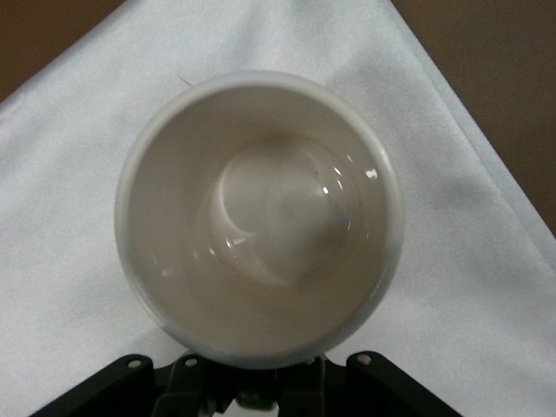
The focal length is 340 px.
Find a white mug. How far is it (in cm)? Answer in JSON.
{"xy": [259, 210], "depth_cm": 16.9}
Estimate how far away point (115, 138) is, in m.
0.204
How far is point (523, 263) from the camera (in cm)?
16.9
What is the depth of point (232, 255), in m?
0.169
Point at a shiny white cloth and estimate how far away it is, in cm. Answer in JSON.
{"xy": [464, 319], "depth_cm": 17.5}
